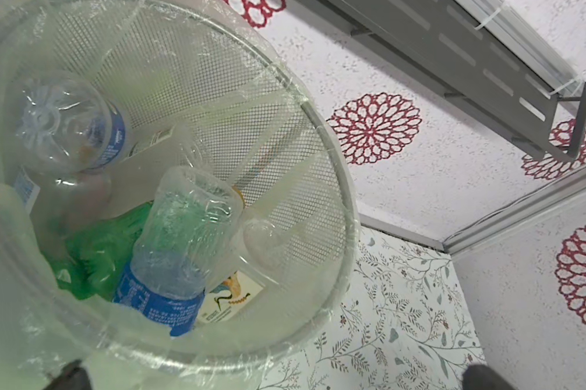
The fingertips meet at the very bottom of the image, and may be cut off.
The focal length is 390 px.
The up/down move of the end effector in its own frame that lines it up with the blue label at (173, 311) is 11.5 cm down.
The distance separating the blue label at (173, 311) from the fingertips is 19.1 cm.
